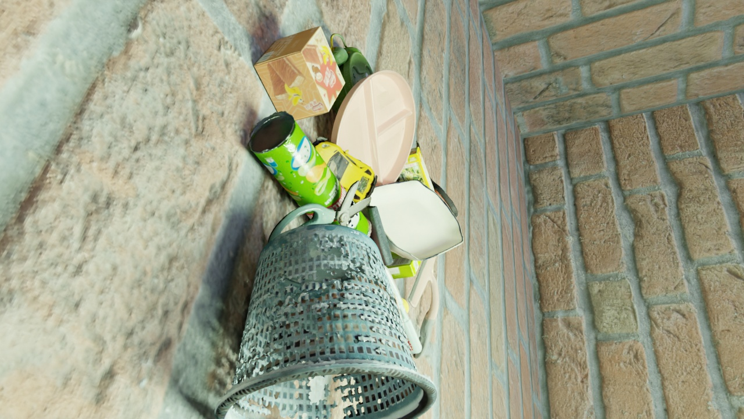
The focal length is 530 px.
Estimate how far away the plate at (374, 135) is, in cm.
93.6
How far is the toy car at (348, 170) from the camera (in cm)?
83.9
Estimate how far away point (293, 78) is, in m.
0.73
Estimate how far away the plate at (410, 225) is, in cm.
98.9
